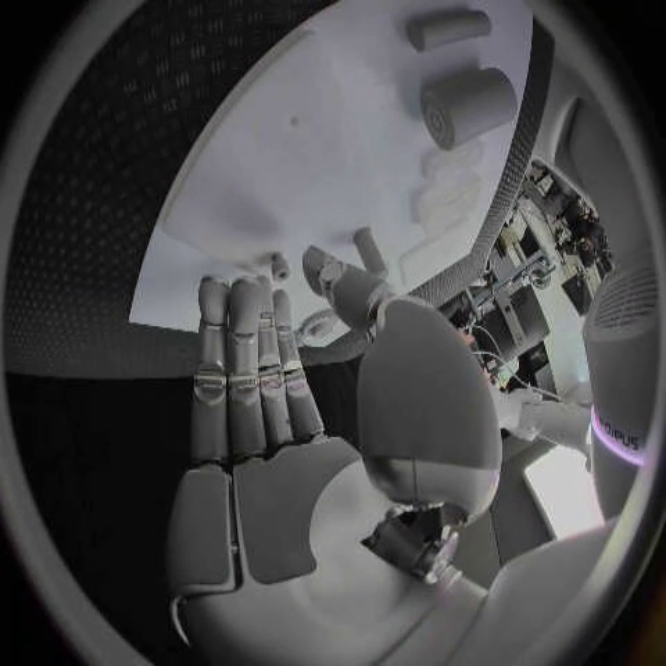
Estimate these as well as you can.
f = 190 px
From the viewpoint of this photo, the spot at pixel (247,225) is 4.0 inches away.
From the viewpoint of this photo, the spot at pixel (185,267) is 4.4 inches away.
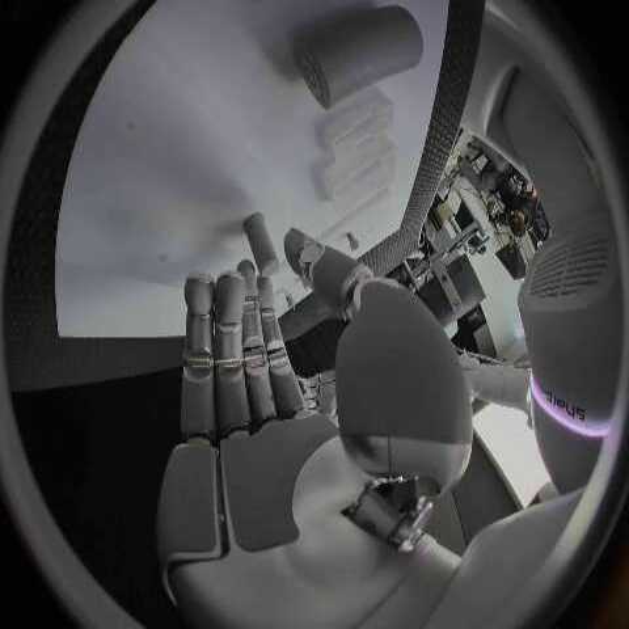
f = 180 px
From the viewpoint of this photo, the spot at pixel (336,164) is 5.0 inches away.
From the viewpoint of this photo, the spot at pixel (325,181) is 5.5 inches away.
